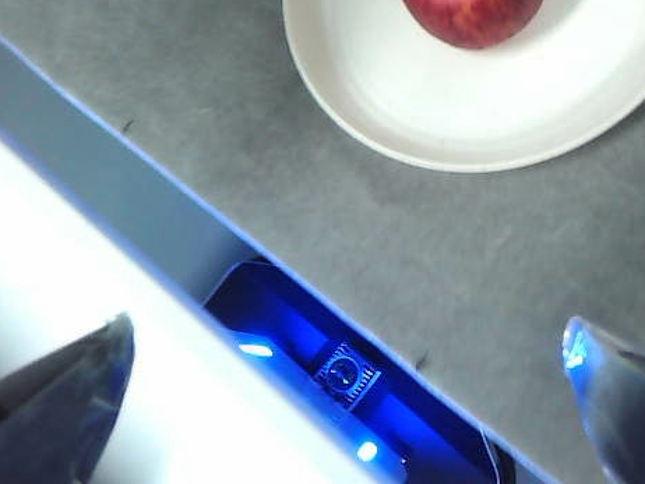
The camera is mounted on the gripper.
Query: Determine if the end effector, advanced 120mm along its pointing direction, would still be short of the plate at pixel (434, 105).
Result: Yes.
Query: Quick one: is the plate leftward of the tool tip?
Result: No.
